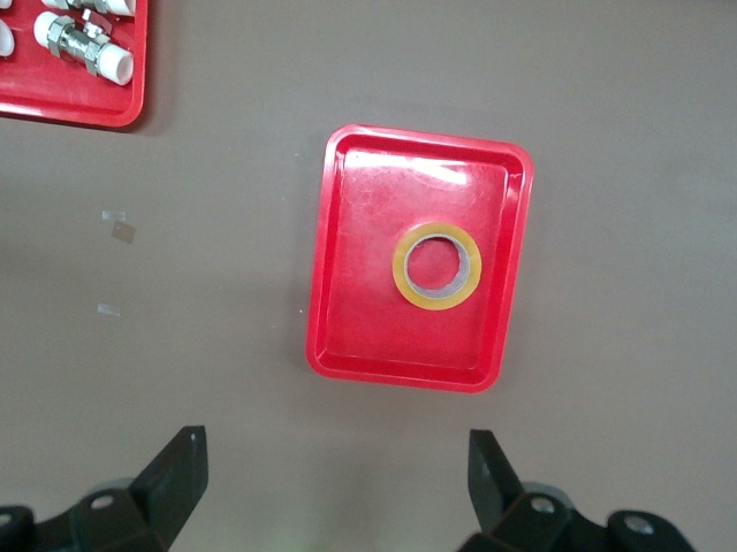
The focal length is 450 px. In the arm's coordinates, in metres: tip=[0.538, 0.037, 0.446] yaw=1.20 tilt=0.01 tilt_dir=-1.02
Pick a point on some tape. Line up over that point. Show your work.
Tape: at (400, 268)
Spot straight below the gripper: (362, 280)
Gap right in the image ≈ 0.049 m
Gap up in the image ≈ 0.021 m
Image right, in the arm's axes = (cos(yaw), sin(yaw)) = (cos(1.20), sin(1.20)) = (0.362, 0.932)
Image up, in the arm's axes = (-sin(yaw), cos(yaw)) = (-0.932, 0.362)
Move = gap right * image right + gap up * image up = 0.049 * (0.362, 0.932) + 0.021 * (-0.932, 0.362) = (-0.002, 0.053) m
Goal = tip + move = (0.538, 0.037) + (-0.002, 0.053) = (0.536, 0.090) m
Length of the move = sqrt((-0.002)^2 + 0.053^2) = 0.053 m
Already lined up (within 0.02 m)? 0.053 >= 0.02, so no
